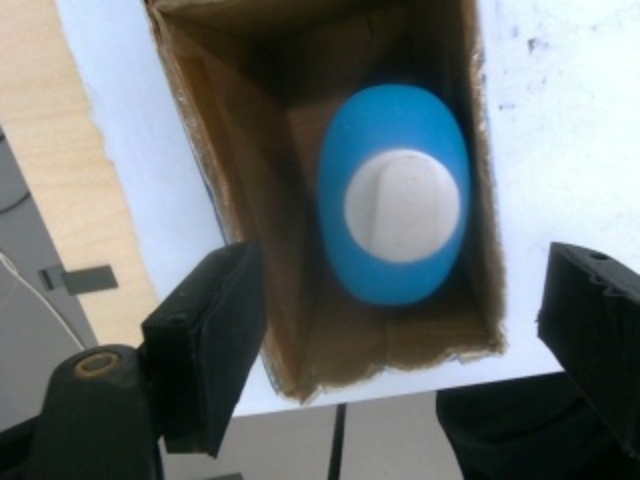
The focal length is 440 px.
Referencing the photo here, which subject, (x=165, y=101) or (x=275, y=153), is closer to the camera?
(x=275, y=153)

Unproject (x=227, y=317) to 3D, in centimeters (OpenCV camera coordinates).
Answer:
(-1.6, 1.4, 8.0)

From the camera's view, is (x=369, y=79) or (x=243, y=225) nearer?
(x=243, y=225)

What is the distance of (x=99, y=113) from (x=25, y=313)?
106.5 cm

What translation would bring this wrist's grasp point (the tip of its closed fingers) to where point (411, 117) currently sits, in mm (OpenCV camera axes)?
(8, -45, 20)

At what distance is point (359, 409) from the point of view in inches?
45.39

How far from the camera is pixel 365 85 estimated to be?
295 mm

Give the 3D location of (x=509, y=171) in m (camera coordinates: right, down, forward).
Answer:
(0.136, -0.050, 0.300)

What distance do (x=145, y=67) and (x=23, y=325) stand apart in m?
1.13

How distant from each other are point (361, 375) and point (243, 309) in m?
0.10

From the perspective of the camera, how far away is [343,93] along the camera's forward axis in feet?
0.98

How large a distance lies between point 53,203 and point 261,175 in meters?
0.25

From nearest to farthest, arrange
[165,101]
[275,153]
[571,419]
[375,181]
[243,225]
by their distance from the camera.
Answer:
1. [375,181]
2. [243,225]
3. [275,153]
4. [165,101]
5. [571,419]

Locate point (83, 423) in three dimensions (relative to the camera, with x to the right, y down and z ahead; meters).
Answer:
(-0.029, 0.023, 0.056)

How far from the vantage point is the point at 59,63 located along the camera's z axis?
0.33 m

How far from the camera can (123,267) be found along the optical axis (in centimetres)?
37.6

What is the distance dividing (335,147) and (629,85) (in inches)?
9.94

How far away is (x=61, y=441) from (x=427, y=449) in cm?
128.1

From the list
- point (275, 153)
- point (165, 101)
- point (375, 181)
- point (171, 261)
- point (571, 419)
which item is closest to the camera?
point (375, 181)

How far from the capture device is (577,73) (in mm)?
274

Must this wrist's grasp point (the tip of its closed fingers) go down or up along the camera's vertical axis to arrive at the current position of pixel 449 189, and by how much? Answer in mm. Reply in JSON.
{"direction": "up", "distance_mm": 22}

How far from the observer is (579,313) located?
7.9cm

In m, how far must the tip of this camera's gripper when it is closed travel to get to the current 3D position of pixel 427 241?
0.02

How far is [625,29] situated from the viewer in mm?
262

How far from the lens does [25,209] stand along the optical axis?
1085 millimetres

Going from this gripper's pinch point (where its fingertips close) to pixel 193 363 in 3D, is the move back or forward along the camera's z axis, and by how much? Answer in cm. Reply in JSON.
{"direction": "back", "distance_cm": 4.3}

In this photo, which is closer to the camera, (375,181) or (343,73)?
(375,181)
